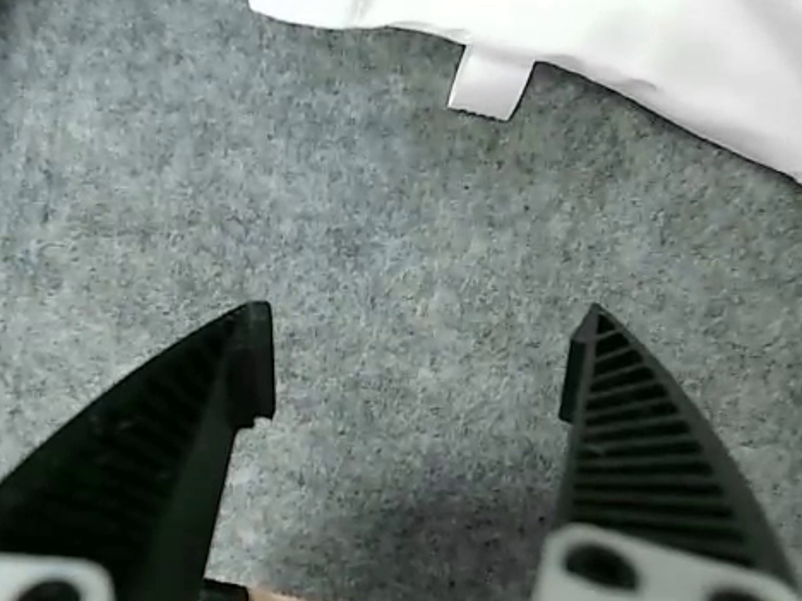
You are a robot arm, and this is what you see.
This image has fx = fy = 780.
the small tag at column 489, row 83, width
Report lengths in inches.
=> 0.6 inches
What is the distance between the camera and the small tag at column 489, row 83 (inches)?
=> 6.7 inches
